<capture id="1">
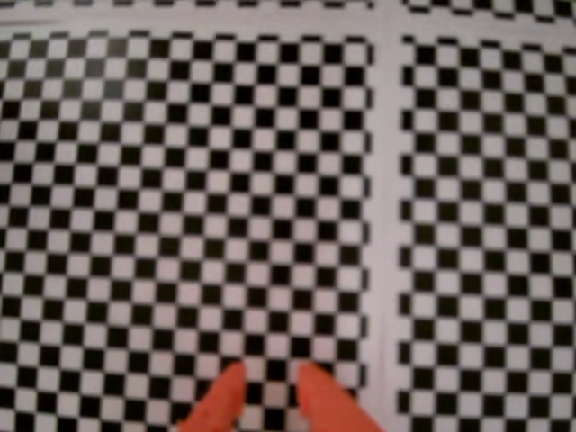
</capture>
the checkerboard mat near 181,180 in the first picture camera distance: 0.092 meters
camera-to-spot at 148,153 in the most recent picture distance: 0.092 meters
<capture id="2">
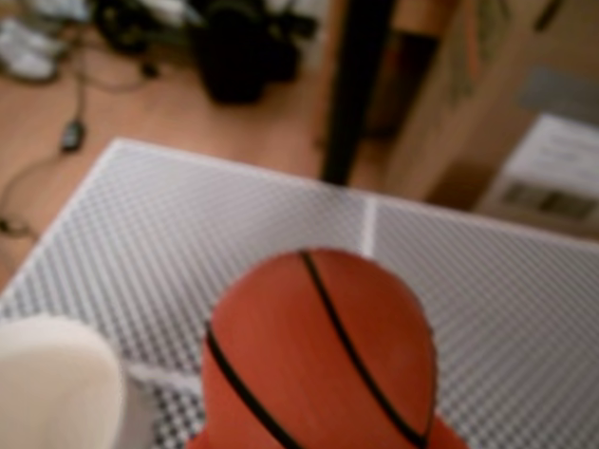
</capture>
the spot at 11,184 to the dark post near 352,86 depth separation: 0.609 meters
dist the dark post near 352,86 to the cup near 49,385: 0.295 meters
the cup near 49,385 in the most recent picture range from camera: 0.200 meters
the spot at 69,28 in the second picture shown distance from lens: 1.233 meters
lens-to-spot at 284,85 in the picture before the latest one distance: 0.093 meters
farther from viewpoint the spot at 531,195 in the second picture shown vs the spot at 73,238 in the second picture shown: The spot at 531,195 in the second picture shown
